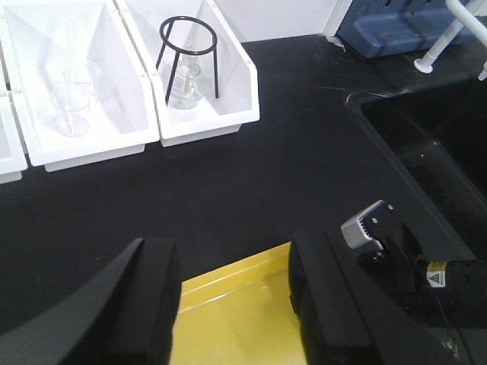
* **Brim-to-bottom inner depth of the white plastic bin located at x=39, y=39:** 10.7 cm
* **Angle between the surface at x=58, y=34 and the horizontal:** 87°
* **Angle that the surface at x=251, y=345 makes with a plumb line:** 89°
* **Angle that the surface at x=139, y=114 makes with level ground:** 85°
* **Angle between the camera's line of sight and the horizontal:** 54°
